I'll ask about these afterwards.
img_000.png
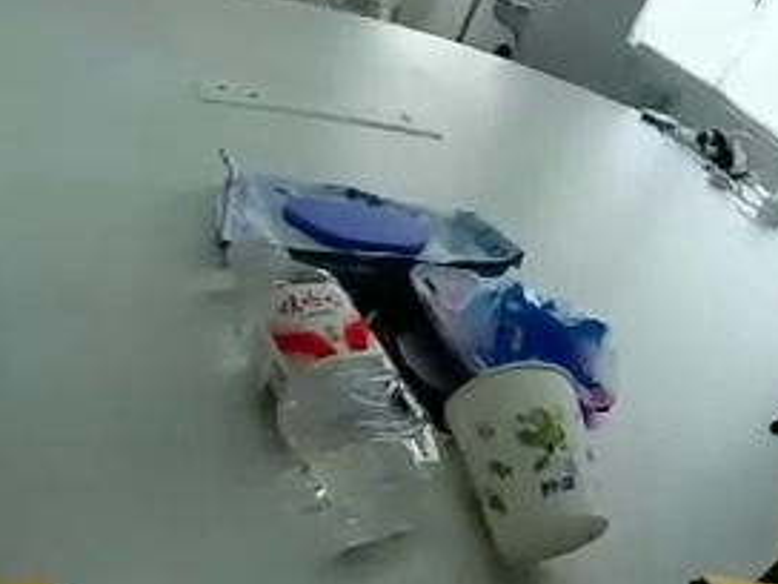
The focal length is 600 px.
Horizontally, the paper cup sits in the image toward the right.
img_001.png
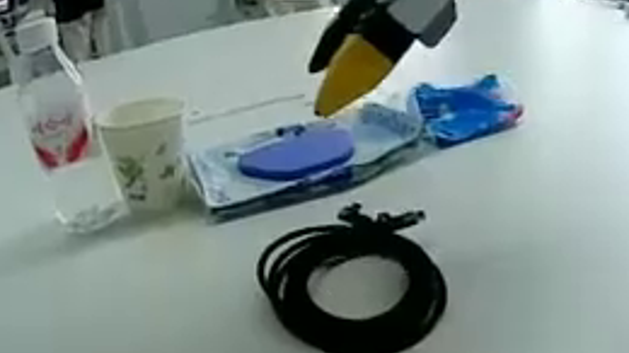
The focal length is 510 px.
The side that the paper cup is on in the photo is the left.
